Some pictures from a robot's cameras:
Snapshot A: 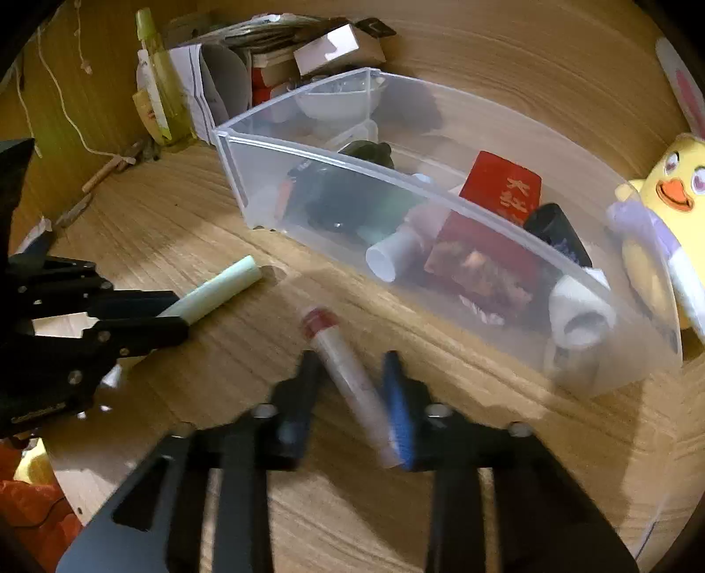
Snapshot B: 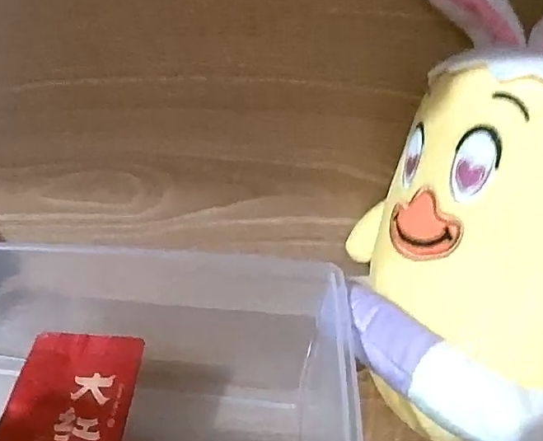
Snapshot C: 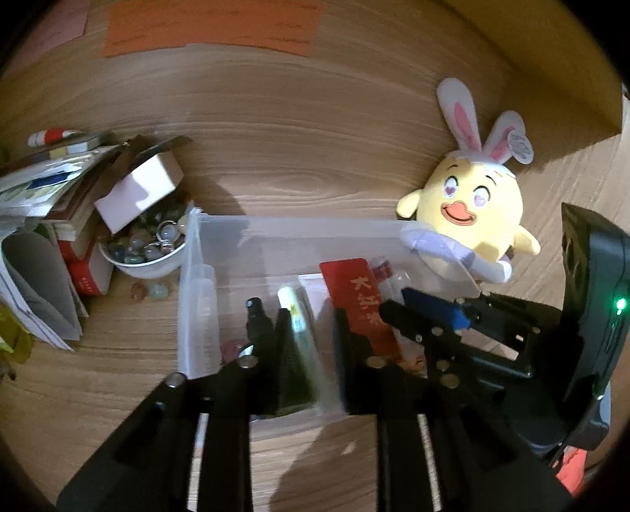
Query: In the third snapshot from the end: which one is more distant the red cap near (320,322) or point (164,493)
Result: red cap near (320,322)
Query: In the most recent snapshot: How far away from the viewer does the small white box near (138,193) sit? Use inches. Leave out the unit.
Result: 5.9
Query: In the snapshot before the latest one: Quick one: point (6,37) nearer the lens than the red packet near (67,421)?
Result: No
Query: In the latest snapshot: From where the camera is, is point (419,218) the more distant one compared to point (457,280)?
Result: Yes
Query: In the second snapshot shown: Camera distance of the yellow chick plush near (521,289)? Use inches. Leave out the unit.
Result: 6.5
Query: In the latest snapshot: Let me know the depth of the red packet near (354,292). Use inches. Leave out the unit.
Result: 8.6
